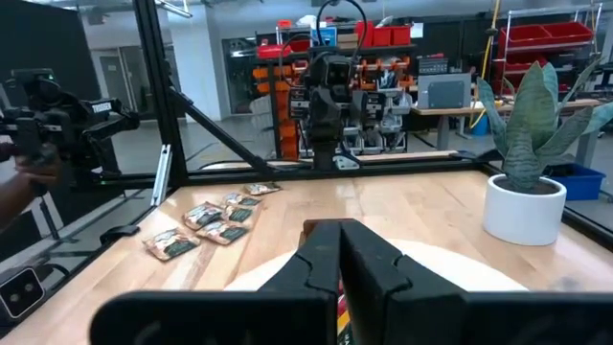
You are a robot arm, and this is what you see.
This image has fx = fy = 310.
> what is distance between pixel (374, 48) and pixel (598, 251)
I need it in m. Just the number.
1.886
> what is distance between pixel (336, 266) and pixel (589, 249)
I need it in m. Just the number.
0.505
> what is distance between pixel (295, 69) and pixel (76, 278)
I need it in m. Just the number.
2.035
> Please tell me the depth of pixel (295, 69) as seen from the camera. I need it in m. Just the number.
2.236
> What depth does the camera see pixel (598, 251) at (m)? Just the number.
0.402
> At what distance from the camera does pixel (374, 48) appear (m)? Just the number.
2.044
